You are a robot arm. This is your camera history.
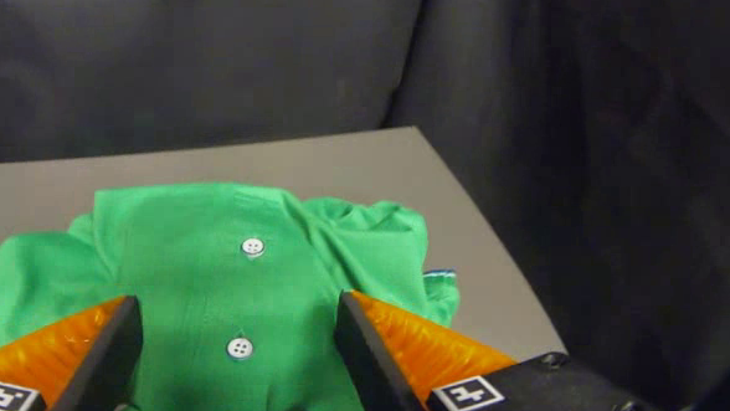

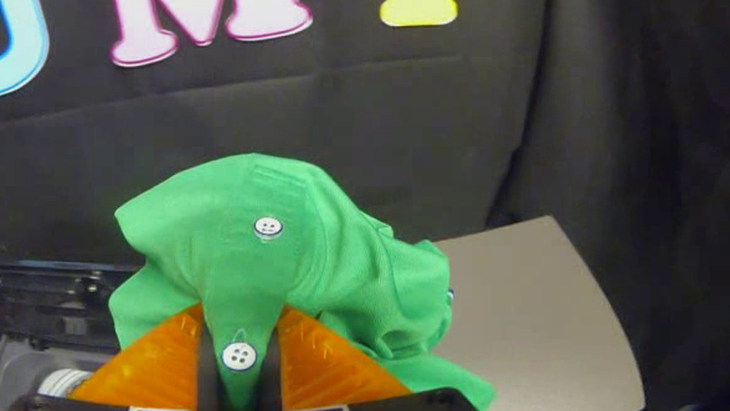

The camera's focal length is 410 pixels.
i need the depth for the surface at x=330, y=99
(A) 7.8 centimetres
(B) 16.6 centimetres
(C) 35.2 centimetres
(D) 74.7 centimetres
(D)
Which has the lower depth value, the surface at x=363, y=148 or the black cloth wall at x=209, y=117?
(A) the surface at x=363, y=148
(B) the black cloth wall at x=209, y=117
(B)
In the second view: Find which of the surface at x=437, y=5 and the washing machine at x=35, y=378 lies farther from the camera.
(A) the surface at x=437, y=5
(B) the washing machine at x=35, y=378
(A)
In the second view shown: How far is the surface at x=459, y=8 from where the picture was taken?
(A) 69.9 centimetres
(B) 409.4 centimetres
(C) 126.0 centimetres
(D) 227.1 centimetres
(A)
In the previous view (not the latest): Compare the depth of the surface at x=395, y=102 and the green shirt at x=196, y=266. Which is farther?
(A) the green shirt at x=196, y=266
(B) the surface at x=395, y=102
(B)
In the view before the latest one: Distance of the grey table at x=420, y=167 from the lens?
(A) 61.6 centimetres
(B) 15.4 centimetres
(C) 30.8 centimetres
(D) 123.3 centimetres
(C)
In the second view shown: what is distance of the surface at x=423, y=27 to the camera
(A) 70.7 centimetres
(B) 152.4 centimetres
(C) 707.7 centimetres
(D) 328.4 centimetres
(A)
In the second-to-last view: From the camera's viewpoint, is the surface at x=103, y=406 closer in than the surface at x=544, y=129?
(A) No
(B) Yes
(B)
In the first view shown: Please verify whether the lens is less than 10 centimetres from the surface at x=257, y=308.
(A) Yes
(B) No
(B)
